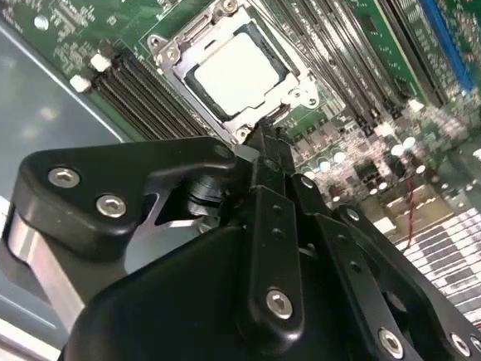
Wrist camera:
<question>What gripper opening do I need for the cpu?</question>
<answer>4.3 centimetres.</answer>
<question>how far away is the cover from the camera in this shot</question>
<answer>21.5 centimetres.</answer>
